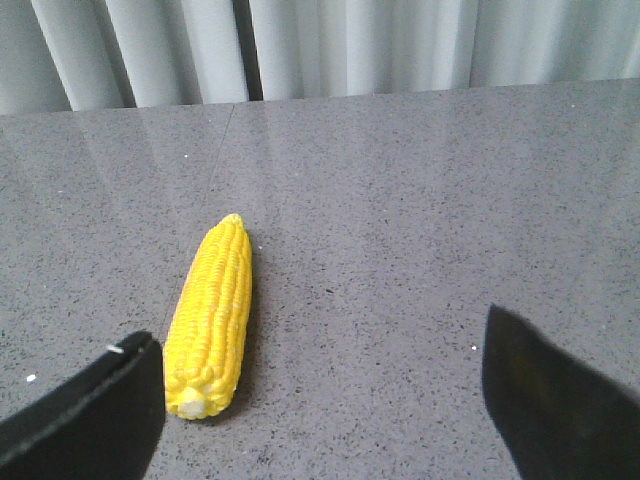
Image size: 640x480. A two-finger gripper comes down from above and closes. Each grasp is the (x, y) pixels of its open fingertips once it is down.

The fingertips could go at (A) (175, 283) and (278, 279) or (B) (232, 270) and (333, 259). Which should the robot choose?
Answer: A

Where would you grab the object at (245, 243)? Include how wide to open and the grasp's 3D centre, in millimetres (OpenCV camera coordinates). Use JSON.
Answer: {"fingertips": [[168, 302], [277, 290]], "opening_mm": 78, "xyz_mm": [-68, 49, 355]}

